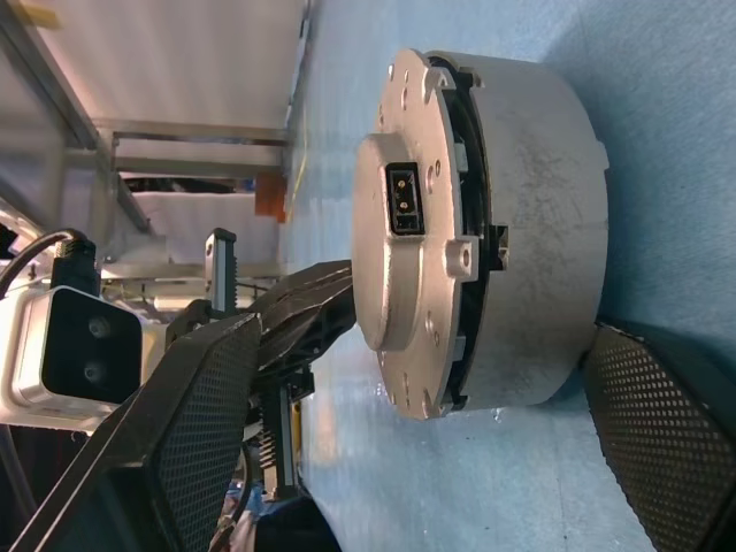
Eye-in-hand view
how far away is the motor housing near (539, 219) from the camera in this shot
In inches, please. The motor housing near (539, 219) has a depth from the camera of 3in.
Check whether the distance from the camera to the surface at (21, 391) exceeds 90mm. Yes
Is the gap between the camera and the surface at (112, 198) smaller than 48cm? No
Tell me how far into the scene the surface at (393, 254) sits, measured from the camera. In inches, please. The distance from the camera to the surface at (393, 254) is 4in.
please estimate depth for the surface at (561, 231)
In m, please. From the viewpoint of this photo, the surface at (561, 231) is 0.08m away.
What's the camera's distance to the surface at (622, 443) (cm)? The surface at (622, 443) sits 8cm from the camera.
